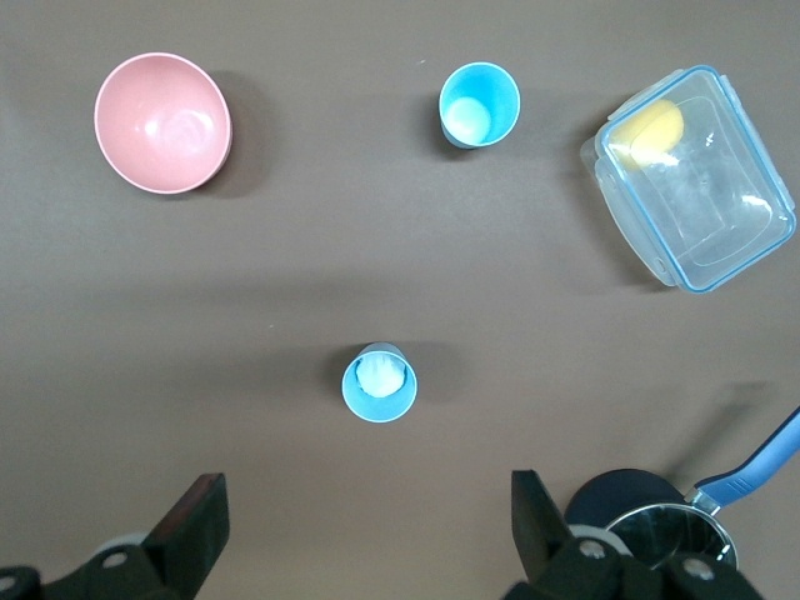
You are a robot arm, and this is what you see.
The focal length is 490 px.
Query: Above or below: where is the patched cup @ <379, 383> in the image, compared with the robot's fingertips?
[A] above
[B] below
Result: [A]
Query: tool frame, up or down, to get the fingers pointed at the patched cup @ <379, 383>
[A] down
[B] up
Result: [A]
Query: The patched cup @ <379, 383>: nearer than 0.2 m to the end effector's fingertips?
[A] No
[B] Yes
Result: [A]
